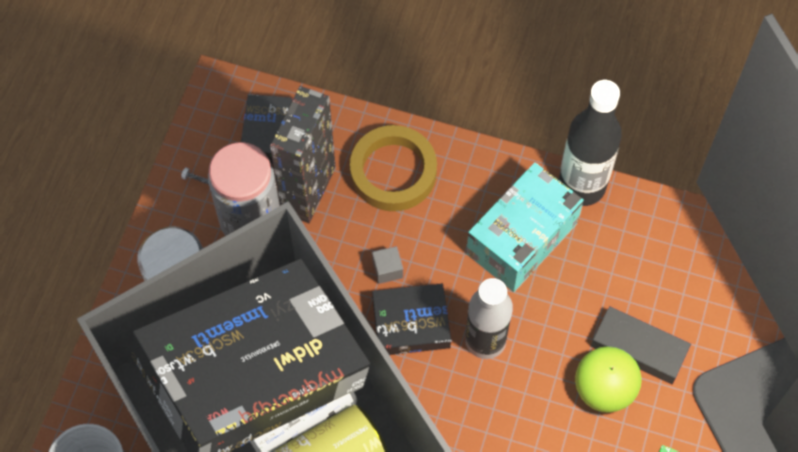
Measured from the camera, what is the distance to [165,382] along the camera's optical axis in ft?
5.009

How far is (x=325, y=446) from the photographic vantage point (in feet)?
5.196

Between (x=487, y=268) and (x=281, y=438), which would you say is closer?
(x=281, y=438)

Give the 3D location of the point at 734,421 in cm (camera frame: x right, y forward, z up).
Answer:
(38.3, 171.8, -22.3)

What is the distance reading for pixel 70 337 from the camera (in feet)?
8.740

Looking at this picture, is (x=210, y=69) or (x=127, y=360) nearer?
(x=127, y=360)

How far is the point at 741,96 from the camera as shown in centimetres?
149.8

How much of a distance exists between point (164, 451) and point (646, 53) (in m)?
1.517

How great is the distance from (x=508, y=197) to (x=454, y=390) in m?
0.234

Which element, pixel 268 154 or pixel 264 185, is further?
pixel 268 154

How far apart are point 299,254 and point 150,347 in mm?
253

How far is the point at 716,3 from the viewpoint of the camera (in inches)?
115.87

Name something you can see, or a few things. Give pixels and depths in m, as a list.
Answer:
- bottle [488, 319]: 1.653 m

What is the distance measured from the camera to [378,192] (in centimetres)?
182.1

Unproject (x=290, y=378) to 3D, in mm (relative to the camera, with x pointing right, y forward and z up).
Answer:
(-112, 1554, -157)

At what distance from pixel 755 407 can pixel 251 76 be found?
2.428 ft

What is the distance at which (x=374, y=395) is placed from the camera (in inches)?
68.47

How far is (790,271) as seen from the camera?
1546 millimetres
